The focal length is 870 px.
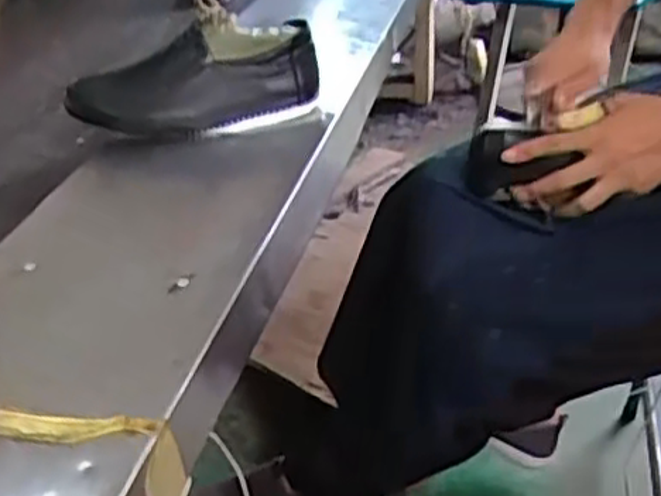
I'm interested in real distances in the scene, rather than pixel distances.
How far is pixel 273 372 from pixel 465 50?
1.319 meters

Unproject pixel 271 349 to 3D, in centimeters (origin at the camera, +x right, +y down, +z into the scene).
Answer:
(-10.2, 17.4, 150.1)

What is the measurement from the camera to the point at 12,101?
1037 millimetres

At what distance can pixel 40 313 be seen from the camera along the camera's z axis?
685mm

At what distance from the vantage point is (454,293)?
0.929 metres

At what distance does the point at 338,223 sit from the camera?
1.734 m

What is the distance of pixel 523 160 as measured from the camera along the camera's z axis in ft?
3.053

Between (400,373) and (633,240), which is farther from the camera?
(400,373)

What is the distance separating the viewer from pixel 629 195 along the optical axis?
89.5 cm

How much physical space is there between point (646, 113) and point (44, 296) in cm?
59.7

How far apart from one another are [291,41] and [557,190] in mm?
312

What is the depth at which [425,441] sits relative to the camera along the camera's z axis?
1.066 meters

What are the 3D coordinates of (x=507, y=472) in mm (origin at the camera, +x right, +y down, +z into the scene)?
(247, 316, 1278)

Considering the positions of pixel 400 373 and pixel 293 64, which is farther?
pixel 400 373

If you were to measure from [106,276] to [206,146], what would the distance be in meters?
0.223

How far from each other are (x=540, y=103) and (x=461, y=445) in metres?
0.404

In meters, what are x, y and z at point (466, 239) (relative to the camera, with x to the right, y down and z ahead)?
(0.147, -0.010, 0.977)

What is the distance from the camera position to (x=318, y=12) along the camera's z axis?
1387mm

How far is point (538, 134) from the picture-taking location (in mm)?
934

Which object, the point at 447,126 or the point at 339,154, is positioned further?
the point at 447,126

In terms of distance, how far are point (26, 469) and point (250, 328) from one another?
0.238 m

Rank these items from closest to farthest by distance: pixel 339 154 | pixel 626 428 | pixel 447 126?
pixel 339 154 → pixel 626 428 → pixel 447 126

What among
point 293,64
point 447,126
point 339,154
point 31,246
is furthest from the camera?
point 447,126
